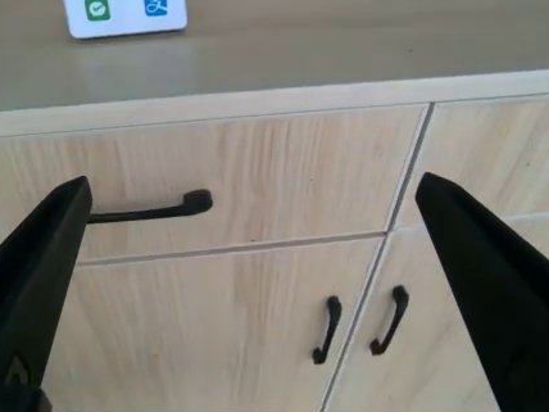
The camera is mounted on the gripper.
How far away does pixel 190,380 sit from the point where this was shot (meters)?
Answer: About 0.499 m.
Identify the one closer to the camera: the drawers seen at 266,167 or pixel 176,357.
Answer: The drawers seen at 266,167.
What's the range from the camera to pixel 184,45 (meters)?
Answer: About 0.284 m.
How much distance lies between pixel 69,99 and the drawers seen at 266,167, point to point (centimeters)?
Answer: About 12.8 cm.
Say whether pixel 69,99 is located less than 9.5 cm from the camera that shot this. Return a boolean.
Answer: False
